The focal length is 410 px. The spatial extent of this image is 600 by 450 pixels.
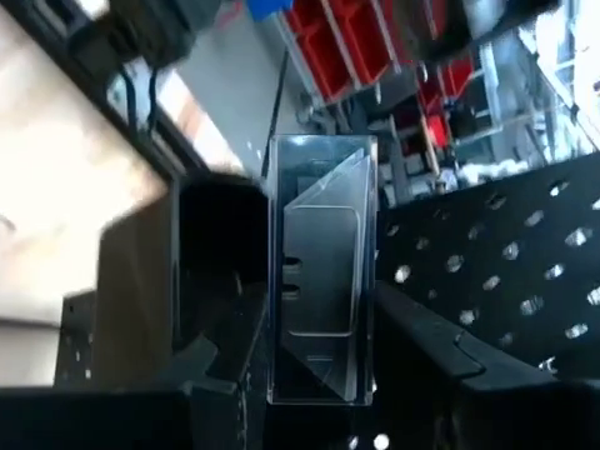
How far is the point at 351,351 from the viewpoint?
0.10 meters

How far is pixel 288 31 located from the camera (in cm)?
310.4

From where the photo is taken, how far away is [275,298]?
9.5 centimetres

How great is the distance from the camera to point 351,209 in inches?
3.74

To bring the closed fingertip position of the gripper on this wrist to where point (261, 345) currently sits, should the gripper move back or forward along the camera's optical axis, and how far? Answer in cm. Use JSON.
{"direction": "back", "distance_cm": 3.2}

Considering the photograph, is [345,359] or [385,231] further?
[385,231]

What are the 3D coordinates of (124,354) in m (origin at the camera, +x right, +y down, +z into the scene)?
(-0.056, 0.041, 0.125)

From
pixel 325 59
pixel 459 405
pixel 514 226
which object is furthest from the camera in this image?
pixel 325 59

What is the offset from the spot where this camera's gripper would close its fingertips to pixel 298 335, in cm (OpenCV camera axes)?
(-0.4, 0.7, -1.5)

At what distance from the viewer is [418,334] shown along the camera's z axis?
74mm

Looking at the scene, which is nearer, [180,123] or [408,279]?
[408,279]

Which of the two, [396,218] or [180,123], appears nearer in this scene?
[396,218]

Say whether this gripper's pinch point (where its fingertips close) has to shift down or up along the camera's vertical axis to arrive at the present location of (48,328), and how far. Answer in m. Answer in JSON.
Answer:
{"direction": "down", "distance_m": 0.066}

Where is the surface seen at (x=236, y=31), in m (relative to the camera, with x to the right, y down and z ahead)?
(-0.443, -1.345, 2.785)

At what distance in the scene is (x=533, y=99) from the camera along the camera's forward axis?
4.50 meters

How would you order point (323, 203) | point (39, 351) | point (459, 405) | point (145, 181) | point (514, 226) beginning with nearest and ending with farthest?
point (459, 405) < point (323, 203) < point (514, 226) < point (39, 351) < point (145, 181)

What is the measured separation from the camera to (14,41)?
1.158 feet

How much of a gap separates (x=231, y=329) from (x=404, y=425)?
0.04m

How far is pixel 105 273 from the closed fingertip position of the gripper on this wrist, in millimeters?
80

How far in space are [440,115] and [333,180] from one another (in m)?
4.19

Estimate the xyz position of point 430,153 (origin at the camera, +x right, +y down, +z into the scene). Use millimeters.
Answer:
(1115, -617, 3544)

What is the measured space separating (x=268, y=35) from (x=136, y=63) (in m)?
3.24

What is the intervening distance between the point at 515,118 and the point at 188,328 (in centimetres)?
512.7

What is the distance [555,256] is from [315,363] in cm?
14.0

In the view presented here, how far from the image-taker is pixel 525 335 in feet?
0.59

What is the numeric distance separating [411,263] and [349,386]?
4.71 inches

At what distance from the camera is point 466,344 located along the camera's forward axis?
7.1cm
